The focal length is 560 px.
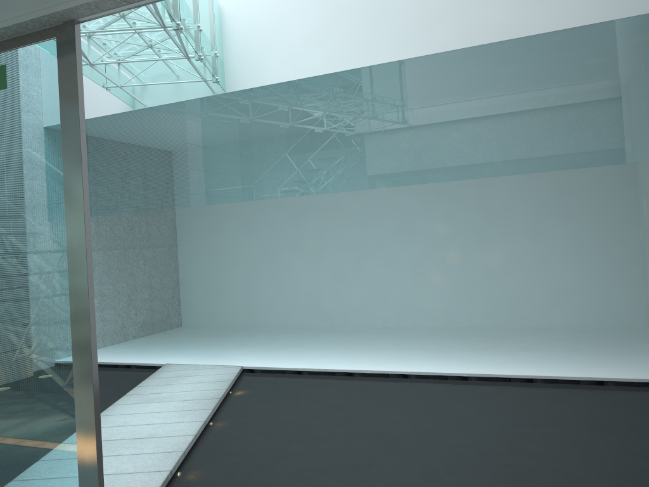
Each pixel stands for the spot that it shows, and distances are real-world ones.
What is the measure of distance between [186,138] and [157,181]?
0.55 metres

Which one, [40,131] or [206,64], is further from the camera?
[206,64]

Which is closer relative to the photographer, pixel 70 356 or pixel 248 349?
pixel 70 356

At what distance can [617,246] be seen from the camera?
20.3 feet

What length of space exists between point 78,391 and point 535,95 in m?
3.80

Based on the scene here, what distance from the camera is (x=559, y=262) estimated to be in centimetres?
643

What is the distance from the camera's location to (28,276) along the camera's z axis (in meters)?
2.22

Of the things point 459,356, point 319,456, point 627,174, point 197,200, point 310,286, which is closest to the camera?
point 319,456

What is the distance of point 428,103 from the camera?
185 inches

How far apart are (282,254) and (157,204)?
2.39 metres

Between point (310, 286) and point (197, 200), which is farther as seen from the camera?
point (310, 286)

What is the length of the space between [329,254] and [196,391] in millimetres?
3319

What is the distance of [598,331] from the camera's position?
5950 millimetres

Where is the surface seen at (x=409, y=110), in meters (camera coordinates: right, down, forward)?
(0.72, -0.97, 4.77)

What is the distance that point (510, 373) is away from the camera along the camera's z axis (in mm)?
4491

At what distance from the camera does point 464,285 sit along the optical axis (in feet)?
22.4

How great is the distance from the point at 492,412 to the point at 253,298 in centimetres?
475

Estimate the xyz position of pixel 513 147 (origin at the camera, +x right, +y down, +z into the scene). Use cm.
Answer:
(149, -61, 444)

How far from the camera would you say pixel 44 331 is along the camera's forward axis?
2.18 m

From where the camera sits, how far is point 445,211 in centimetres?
693

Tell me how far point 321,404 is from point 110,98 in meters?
3.98

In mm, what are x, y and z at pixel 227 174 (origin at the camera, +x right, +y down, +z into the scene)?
(-940, -479, 5461)

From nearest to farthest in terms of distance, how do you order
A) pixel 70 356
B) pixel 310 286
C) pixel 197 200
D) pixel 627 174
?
pixel 70 356 → pixel 197 200 → pixel 627 174 → pixel 310 286
